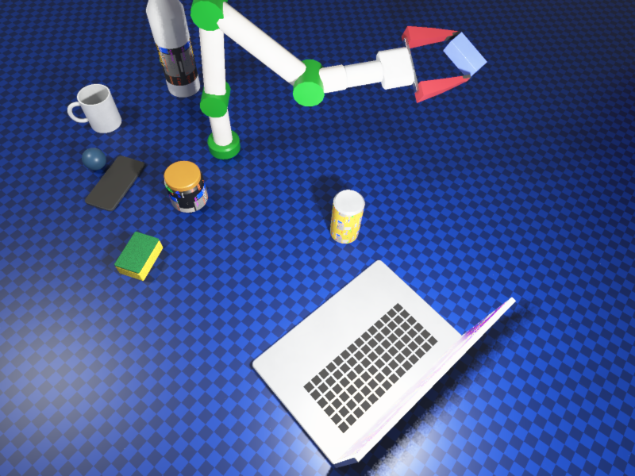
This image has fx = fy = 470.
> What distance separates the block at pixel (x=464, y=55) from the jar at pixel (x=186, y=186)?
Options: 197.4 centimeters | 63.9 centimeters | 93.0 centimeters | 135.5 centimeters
63.9 centimeters
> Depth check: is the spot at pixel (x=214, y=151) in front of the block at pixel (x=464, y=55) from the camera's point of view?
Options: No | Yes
No
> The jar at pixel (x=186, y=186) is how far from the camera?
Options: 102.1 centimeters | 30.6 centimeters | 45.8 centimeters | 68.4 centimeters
102.1 centimeters
